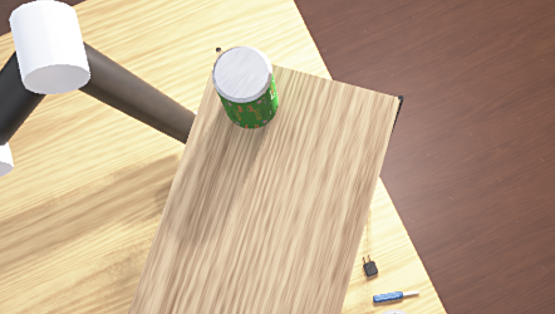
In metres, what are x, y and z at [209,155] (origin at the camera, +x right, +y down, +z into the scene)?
(-0.093, -0.002, 0.856)

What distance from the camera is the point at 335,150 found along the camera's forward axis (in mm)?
844

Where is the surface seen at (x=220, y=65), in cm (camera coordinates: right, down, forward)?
(-6.9, -11.0, 77.0)

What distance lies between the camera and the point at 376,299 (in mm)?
1390

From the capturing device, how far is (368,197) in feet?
2.701

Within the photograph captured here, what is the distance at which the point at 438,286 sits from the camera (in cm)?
203.2

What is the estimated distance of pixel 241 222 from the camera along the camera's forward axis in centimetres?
82.7

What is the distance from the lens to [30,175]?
1.551 metres

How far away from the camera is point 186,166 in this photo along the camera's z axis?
854mm

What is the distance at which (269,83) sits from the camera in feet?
2.501

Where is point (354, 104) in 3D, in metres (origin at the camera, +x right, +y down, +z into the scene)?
(0.108, -0.072, 0.860)

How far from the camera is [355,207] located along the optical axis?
2.693ft
